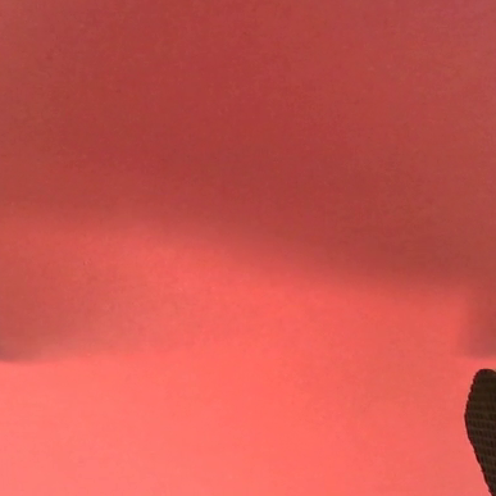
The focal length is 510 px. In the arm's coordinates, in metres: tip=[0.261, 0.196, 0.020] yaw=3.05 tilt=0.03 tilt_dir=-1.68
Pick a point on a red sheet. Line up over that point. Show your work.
Red sheet: pixel (219, 173)
Going straight down, the gripper lands at: (223, 356)
Gap right in the picture ≈ 0.000 m
Gap up in the picture ≈ 0.041 m
Picture right, in the arm's axes = (cos(yaw), sin(yaw)) = (cos(3.05), sin(3.05)) = (-0.996, 0.091)
Picture up, in the arm's axes = (-sin(yaw), cos(yaw)) = (-0.091, -0.996)
Move = gap right × picture right + gap up × picture up = 0.000 × (-0.996, 0.091) + 0.041 × (-0.091, -0.996) = (-0.004, -0.041) m
New position = tip + move = (0.261, 0.196) + (-0.004, -0.041) = (0.257, 0.155) m
Distance to move = √((-0.004)² + (-0.041)²) = 0.041 m
Already lined up (within 0.02 m)? 0.041 ≥ 0.02, so no
